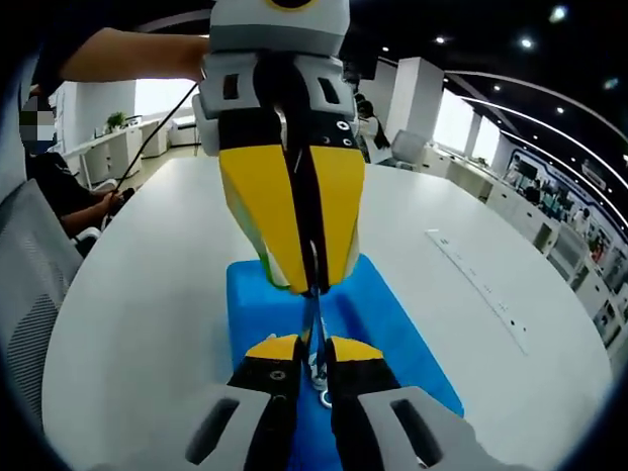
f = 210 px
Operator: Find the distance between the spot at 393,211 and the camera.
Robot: about 42.2 cm
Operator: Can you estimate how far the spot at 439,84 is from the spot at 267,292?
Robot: about 494.1 cm
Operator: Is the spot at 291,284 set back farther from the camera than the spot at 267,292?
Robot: no
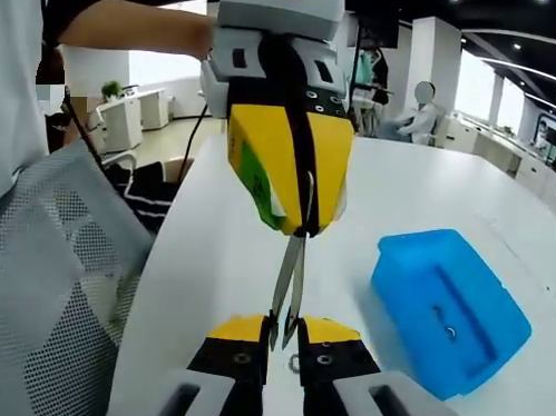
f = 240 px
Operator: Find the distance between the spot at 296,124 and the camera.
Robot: about 10.0 cm
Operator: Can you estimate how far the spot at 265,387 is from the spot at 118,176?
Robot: about 91.2 cm
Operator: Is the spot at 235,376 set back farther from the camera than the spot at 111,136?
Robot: no
